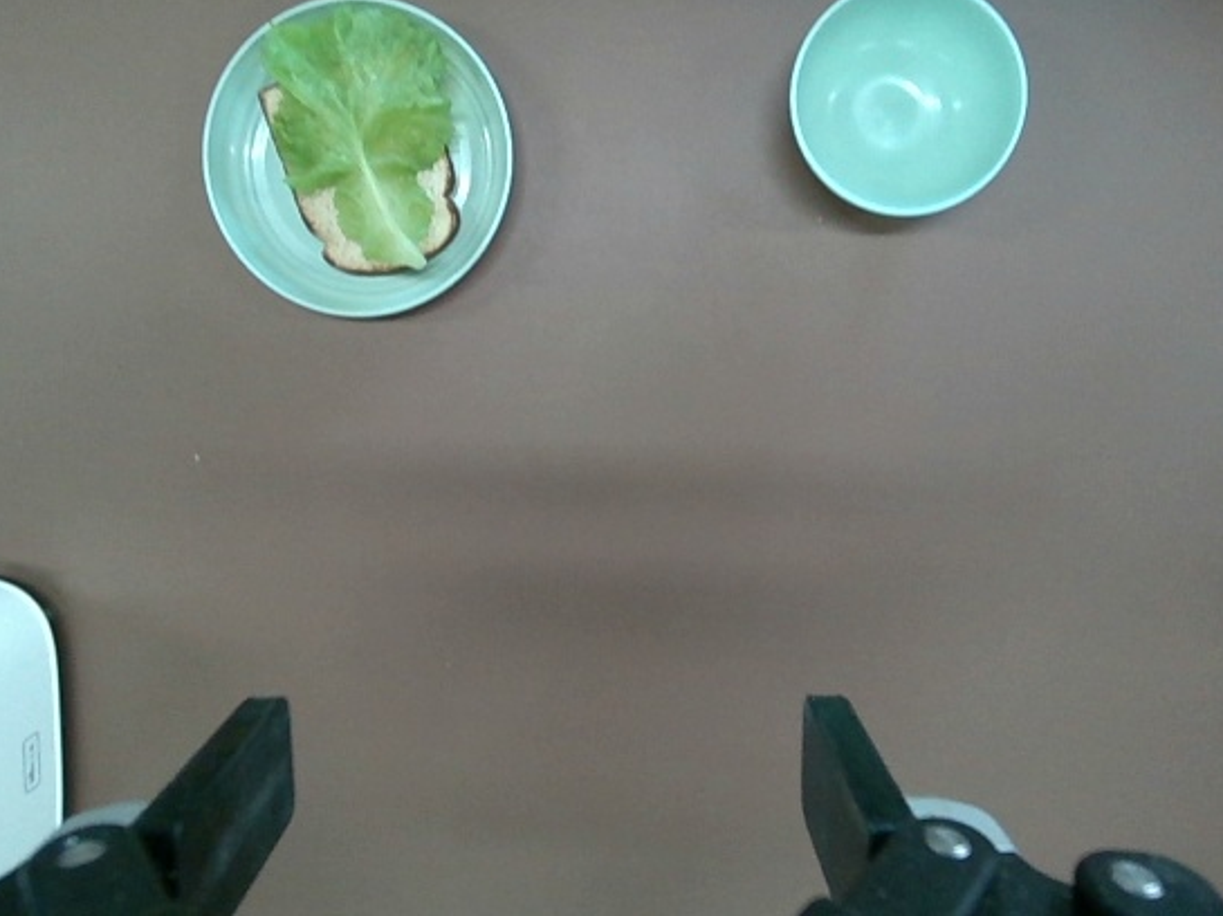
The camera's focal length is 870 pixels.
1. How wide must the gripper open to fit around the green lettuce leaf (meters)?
0.110 metres
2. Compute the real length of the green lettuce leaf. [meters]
0.157 metres
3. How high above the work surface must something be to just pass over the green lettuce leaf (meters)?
0.038 metres
